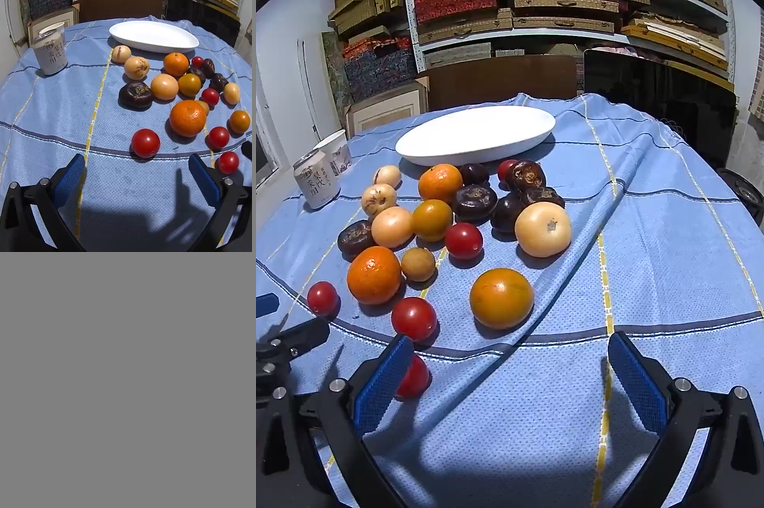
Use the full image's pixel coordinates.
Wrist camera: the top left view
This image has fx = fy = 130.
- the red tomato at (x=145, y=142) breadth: 3 cm
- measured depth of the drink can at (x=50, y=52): 17 cm
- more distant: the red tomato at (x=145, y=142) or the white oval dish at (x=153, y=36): The white oval dish
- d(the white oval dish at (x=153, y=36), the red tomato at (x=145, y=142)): 35 cm
